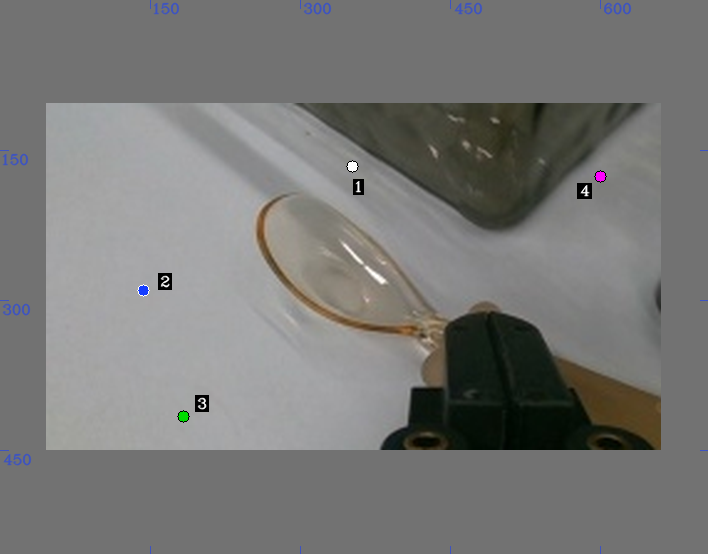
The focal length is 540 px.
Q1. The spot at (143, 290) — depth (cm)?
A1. Around 14.3 centimeters.

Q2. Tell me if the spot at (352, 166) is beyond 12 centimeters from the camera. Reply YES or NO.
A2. YES.

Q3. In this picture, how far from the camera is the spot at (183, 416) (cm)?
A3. Around 12.2 centimeters.

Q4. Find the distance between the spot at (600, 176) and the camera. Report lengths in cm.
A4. Around 13.8 centimeters.

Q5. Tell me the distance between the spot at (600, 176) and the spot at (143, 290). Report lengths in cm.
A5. Around 12.1 centimeters.

